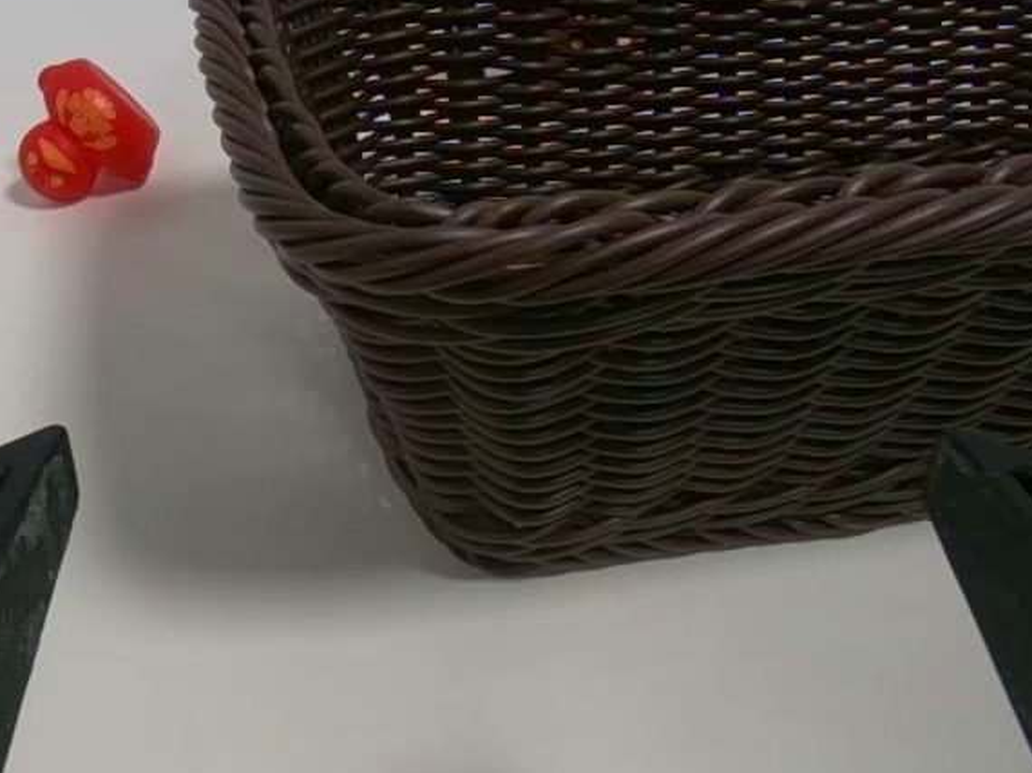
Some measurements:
Q1. How far off is the red trinket at pixel column 86, row 131 from whoever took this picture?
A1. 46.0cm

Q2. The red trinket at pixel column 86, row 131 — how wide is it in reality?
A2. 4.7cm

